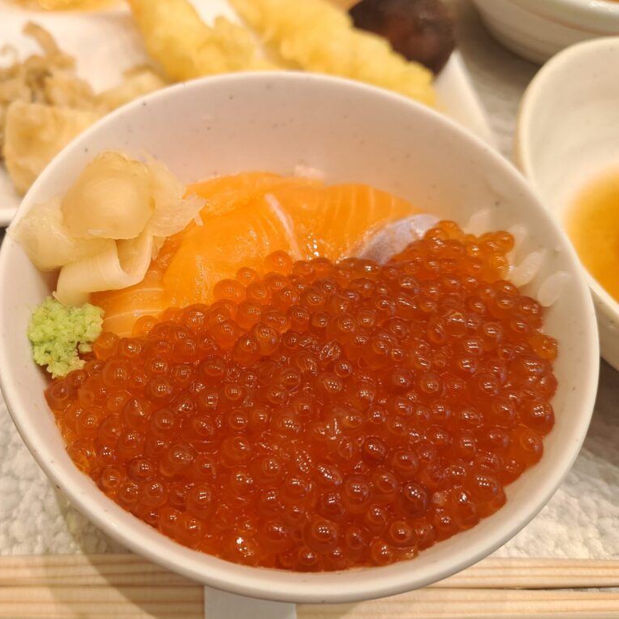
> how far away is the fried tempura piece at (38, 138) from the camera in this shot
about 20.4 cm
